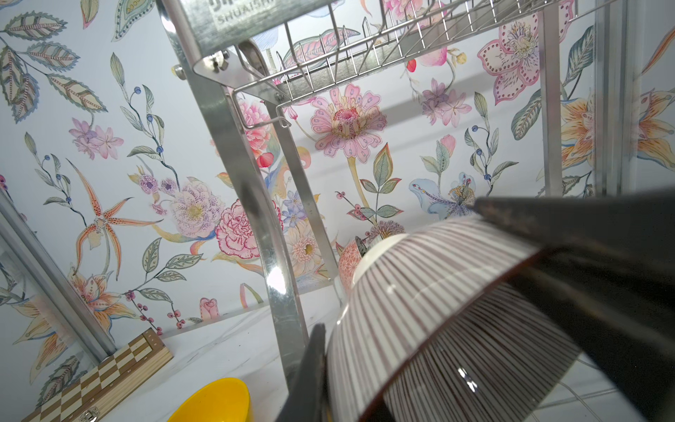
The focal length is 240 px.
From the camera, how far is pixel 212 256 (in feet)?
1.784

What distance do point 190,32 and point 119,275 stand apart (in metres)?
0.654

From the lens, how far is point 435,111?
18.77 inches

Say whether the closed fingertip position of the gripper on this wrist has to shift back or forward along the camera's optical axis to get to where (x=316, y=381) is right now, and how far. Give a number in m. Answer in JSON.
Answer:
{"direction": "back", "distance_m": 0.028}

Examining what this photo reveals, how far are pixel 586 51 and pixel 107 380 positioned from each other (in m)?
1.035

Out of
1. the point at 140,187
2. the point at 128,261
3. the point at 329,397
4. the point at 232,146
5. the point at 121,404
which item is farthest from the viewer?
the point at 128,261

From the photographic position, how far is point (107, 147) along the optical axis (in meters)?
0.472

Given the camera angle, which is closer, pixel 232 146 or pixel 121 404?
pixel 232 146

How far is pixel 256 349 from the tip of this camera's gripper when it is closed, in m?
0.392

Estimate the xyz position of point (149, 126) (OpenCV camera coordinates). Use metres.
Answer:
(-0.364, -0.146, 0.467)

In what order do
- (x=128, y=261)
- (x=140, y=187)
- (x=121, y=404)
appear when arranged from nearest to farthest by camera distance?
1. (x=121, y=404)
2. (x=140, y=187)
3. (x=128, y=261)

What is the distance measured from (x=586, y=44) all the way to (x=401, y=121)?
35.4cm

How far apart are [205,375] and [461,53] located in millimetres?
702

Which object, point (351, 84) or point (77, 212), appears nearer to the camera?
point (351, 84)

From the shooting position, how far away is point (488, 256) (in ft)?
0.186

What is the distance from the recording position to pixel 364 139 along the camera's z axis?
49.1cm

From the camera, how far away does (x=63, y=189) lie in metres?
0.488

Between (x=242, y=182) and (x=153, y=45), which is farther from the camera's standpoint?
(x=153, y=45)

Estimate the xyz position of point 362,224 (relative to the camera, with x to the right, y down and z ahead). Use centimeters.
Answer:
(6.4, 4.1, 53.9)

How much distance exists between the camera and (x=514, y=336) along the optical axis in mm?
112

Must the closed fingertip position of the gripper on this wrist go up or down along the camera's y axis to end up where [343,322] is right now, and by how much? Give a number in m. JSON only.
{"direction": "up", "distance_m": 0.017}

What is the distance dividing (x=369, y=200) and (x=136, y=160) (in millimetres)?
488

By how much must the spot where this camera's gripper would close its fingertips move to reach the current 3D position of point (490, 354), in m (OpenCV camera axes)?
(0.078, 0.018, 0.023)

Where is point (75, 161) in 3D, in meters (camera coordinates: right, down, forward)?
(-0.520, -0.082, 0.476)

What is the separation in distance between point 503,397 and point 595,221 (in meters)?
0.116

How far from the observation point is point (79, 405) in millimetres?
386

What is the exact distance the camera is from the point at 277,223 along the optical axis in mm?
178
